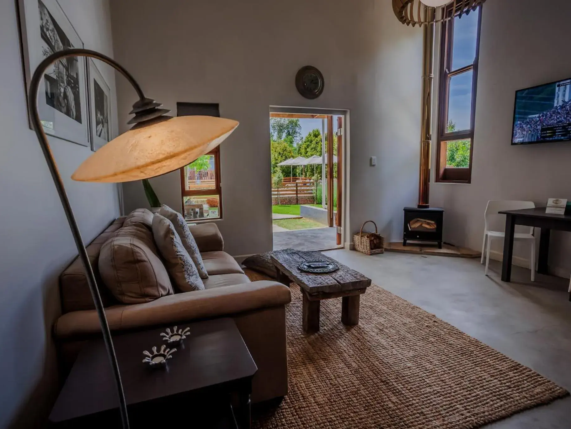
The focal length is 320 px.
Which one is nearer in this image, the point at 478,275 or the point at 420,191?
the point at 478,275

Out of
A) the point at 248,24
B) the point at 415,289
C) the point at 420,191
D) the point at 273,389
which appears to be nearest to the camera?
the point at 273,389

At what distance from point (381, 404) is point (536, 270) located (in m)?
3.08

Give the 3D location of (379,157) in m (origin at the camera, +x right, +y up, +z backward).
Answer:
(1.37, 0.83, -4.73)

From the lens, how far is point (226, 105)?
12.6ft

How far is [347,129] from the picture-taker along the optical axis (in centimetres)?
456

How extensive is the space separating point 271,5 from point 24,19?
3.51m

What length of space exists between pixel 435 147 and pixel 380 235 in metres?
1.59

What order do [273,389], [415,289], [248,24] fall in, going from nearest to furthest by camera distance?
[273,389], [415,289], [248,24]

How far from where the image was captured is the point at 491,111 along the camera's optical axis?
405cm

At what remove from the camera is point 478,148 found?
4.25 meters

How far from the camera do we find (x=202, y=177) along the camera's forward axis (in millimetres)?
3877

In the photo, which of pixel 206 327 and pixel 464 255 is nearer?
pixel 206 327

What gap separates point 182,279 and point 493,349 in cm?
201

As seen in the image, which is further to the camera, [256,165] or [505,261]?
[256,165]

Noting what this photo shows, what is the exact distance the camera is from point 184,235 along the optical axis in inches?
87.6

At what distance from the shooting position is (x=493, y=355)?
203 centimetres

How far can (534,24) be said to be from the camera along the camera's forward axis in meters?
3.53

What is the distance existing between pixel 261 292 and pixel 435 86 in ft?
15.2

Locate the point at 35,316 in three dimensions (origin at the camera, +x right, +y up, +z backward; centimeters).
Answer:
(-86, -35, -106)

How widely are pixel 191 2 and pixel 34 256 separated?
3.62 m

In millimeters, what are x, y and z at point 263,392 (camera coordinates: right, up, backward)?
(-110, -867, -1549)

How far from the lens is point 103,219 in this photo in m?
2.34
